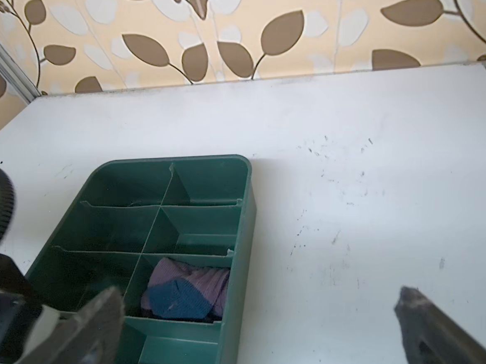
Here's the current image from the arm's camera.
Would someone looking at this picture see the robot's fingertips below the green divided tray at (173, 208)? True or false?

true

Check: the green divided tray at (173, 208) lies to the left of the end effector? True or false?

true

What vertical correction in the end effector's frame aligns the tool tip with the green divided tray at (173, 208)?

0.136 meters down

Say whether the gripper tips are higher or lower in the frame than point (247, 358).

higher

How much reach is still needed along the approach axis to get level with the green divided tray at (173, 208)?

0.222 meters

